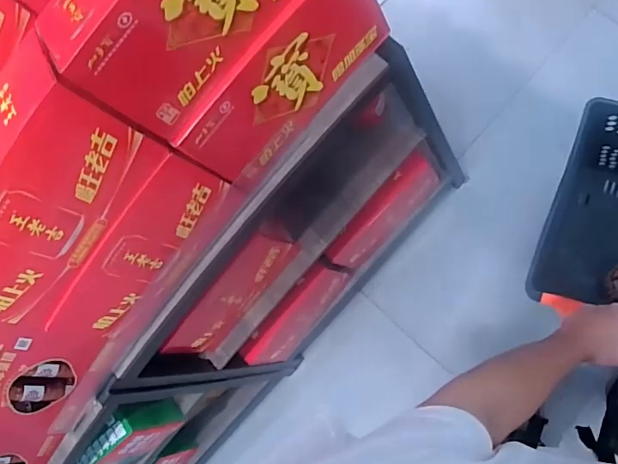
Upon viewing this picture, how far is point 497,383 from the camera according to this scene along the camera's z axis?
467 millimetres

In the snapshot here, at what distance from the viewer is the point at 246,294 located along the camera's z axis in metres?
1.118

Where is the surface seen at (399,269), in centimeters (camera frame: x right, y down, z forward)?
(26.6, 11.3, 157.6)

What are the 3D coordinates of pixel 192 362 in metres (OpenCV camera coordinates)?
(-0.282, 0.304, 1.197)

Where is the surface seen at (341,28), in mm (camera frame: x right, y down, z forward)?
(38, -282, 711)

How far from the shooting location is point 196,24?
55.4 cm

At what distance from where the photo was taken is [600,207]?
51.40 inches

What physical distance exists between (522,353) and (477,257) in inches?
37.36

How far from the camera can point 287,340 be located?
4.695ft

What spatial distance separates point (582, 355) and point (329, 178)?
56.3cm

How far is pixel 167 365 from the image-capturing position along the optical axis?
1094 millimetres

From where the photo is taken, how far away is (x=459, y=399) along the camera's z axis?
1.426ft

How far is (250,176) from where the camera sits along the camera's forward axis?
80.3cm

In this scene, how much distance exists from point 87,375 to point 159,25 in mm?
623

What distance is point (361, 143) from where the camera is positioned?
0.947m
